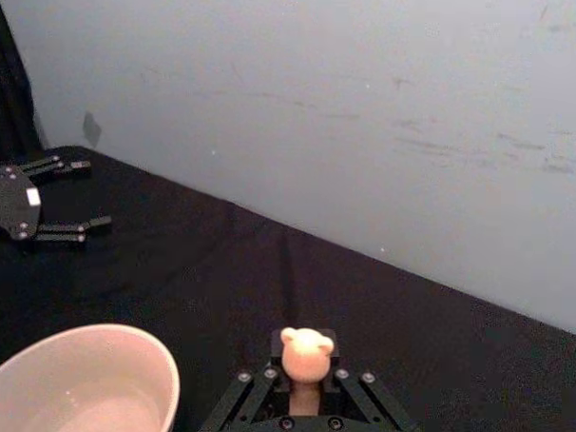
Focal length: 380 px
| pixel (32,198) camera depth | 32.7 cm |
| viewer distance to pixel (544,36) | 30.8 cm |
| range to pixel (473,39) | 33.6 cm |
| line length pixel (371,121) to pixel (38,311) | 41.2 cm |
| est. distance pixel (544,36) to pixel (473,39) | 5.3 cm |
